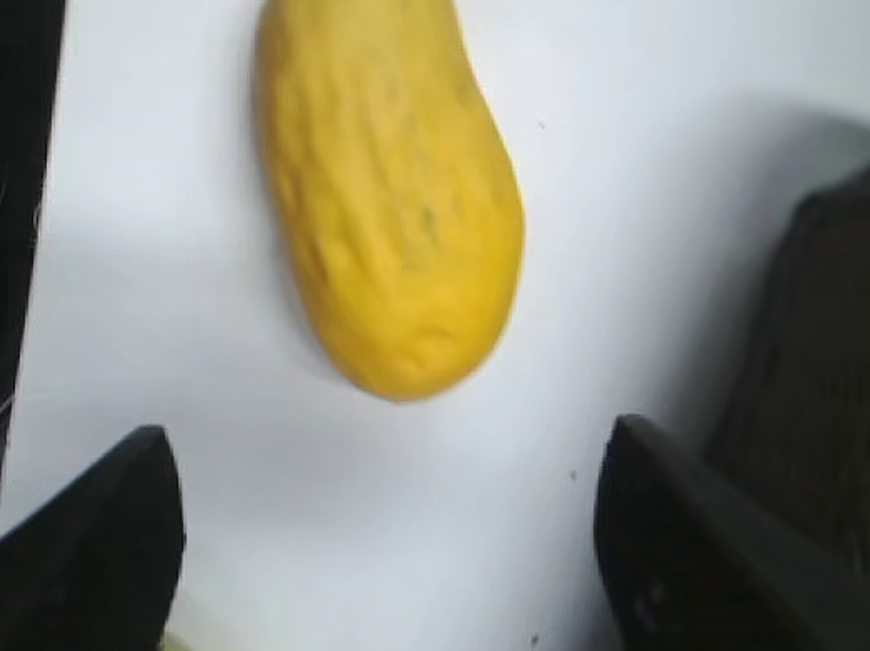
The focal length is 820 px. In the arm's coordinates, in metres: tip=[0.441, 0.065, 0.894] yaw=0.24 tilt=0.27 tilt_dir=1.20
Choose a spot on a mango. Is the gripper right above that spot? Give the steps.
Mango: pixel (385, 177)
Going straight down, the gripper lands at: (343, 369)
Offset right in the picture: about 0.010 m
Offset up in the picture: about 0.044 m
Picture right, in the arm's axes = (cos(yaw), sin(yaw)) = (cos(0.24), sin(0.24)) = (0.971, 0.238)
Picture up, in the arm's axes = (-sin(yaw), cos(yaw)) = (-0.238, 0.971)
Move = offset right * picture right + offset up * picture up = 0.010 * (0.971, 0.238) + 0.044 * (-0.238, 0.971) = (-0.001, 0.045) m
Goal = tip + move = (0.441, 0.065) + (-0.001, 0.045) = (0.440, 0.110) m
Distance to move = sqrt((-0.001)^2 + 0.045^2) = 0.045 m
Lined up (within 0.02 m)? 0.045 >= 0.02, so no
